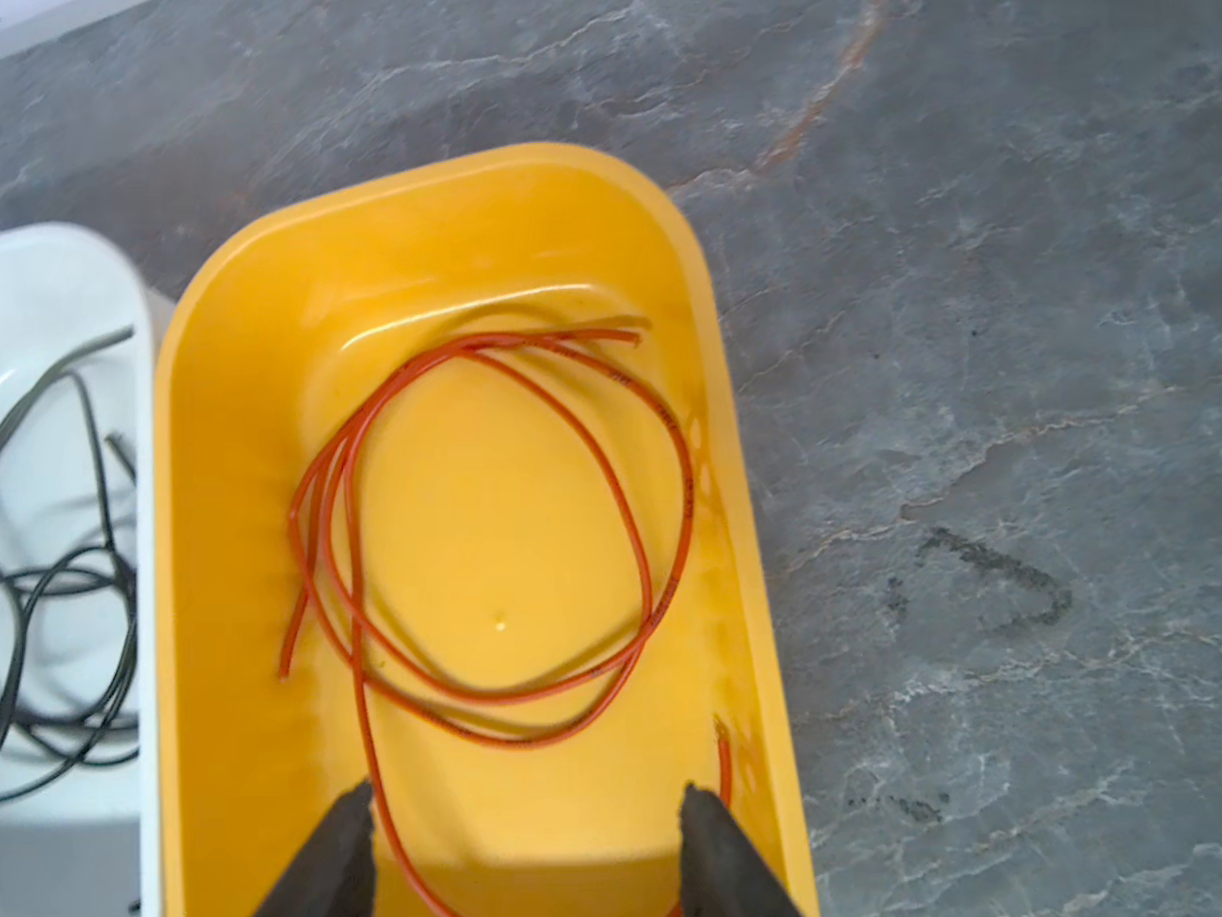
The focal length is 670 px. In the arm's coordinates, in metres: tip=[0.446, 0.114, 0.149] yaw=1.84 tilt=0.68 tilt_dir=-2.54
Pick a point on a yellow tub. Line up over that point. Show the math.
Yellow tub: at (220, 596)
Spot straight below the gripper: (620, 683)
Gap right in the picture ≈ -0.116 m
Gap up in the picture ≈ 0.027 m
Picture right, in the arm's axes = (cos(yaw), sin(yaw)) = (cos(1.84), sin(1.84)) = (-0.266, 0.964)
Picture up, in the arm's axes = (-sin(yaw), cos(yaw)) = (-0.964, -0.266)
Move = gap right × picture right + gap up × picture up = -0.116 × (-0.266, 0.964) + 0.027 × (-0.964, -0.266) = (0.005, -0.119) m
Target = tip + move = (0.446, 0.114) + (0.005, -0.119) = (0.451, -0.005) m
Distance to move = √(0.005² + (-0.119)²) = 0.119 m
Already lined up (within 0.02 m)? 0.119 ≥ 0.02, so no
